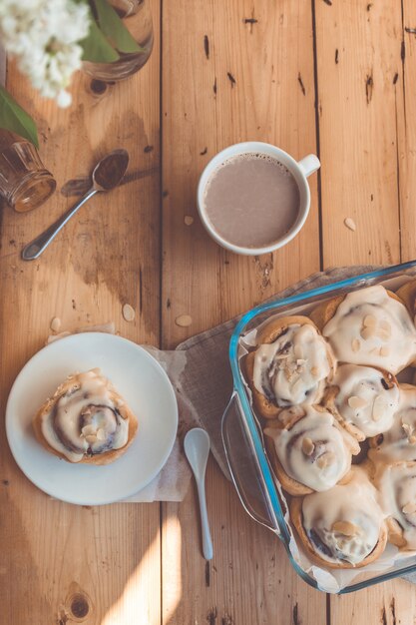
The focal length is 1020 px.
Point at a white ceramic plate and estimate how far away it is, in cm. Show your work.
Pixel: (130, 386)
Edge pixels: (62, 498), (124, 338)
Size in pixels = √((124 - 62)² + (498 - 338)²) = 172 px
Physical size ≈ 14.8 cm
Distance = focal length · physical size / size in pixels = 1020 · 14.8 / 172 = 87.8 cm
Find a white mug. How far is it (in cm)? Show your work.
Pixel: (281, 158)
Edge pixels: (203, 223), (318, 159)
Size in pixels = √((318 - 203)² + (223 - 159)²) = 132 px
Physical size ≈ 11.4 cm
Distance = focal length · physical size / size in pixels = 1020 · 11.4 / 132 = 88.1 cm
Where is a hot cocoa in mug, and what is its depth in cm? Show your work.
Pixel: (254, 197)
Edge pixels: (205, 226), (318, 160)
Size in pixels = √((318 - 205)² + (226 - 160)²) = 131 px
Physical size ≈ 11.3 cm
Distance = focal length · physical size / size in pixels = 1020 · 11.3 / 131 = 88.0 cm
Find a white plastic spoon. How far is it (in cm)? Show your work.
Pixel: (199, 469)
Edge pixels: (195, 427), (208, 559)
Size in pixels = √((208 - 195)² + (559 - 427)²) = 133 px
Physical size ≈ 11.7 cm
Distance = focal length · physical size / size in pixels = 1020 · 11.7 / 133 = 89.7 cm
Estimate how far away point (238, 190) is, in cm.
88.4
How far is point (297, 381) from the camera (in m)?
0.83
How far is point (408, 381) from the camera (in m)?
0.88
